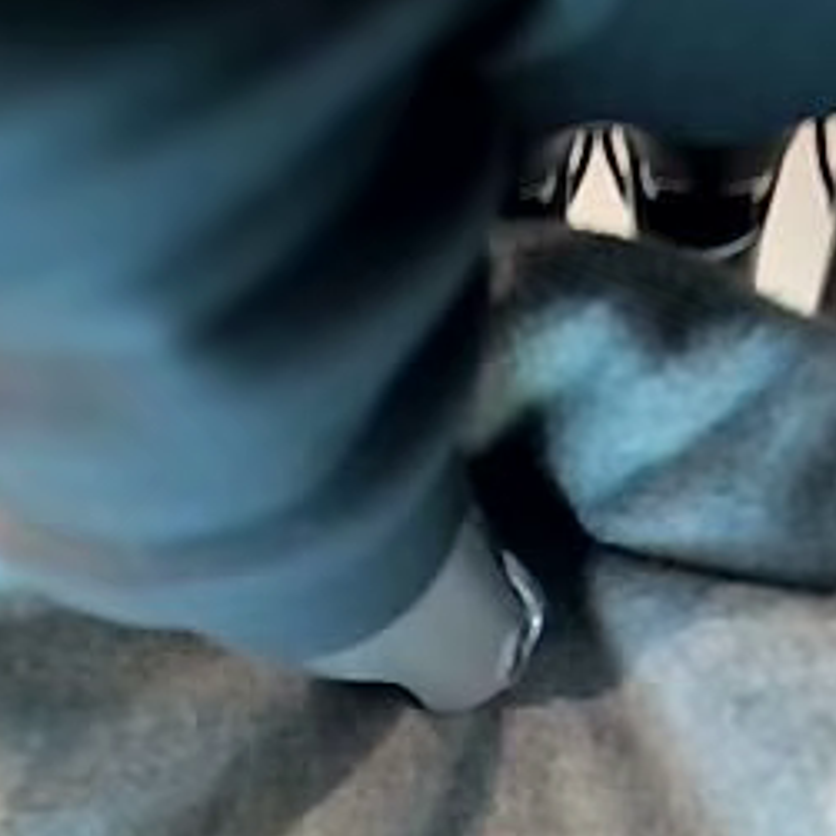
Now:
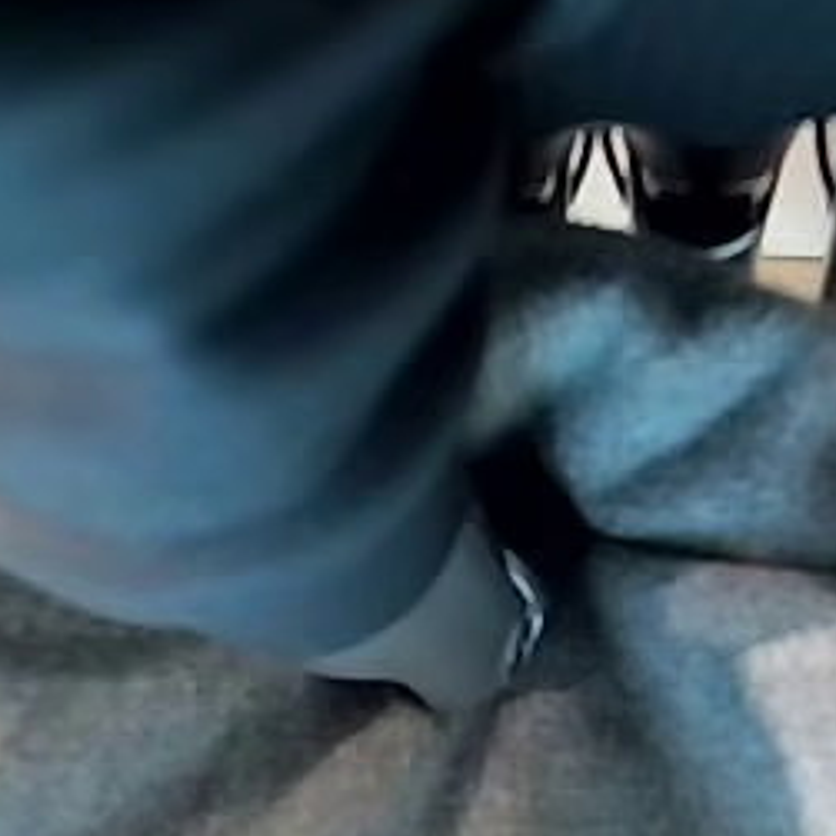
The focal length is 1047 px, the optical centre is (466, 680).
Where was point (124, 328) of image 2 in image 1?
on the gripper
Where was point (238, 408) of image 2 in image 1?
on the gripper
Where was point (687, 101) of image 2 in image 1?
on the gripper
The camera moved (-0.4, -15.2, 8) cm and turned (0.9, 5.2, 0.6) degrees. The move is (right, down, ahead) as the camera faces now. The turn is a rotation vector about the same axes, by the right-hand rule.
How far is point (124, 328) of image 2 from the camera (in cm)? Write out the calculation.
In image 1: it moves with the camera, so can't triangulate
Depth by eye ≈ 5.7 cm
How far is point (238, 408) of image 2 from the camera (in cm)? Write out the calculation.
In image 1: it moves with the camera, so can't triangulate
Depth by eye ≈ 6.2 cm
